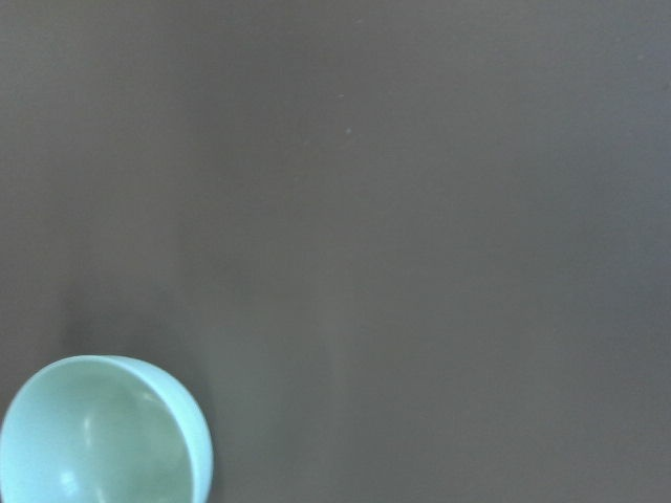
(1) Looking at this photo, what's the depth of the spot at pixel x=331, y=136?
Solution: 11.5 inches
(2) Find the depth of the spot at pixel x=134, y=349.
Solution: 12.8 inches
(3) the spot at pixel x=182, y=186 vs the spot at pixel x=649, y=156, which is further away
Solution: The spot at pixel x=182, y=186
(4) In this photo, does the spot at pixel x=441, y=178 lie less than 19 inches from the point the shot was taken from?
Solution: Yes
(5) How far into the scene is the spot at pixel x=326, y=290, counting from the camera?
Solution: 11.6 inches
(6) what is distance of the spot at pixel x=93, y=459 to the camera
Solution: 11.9 inches
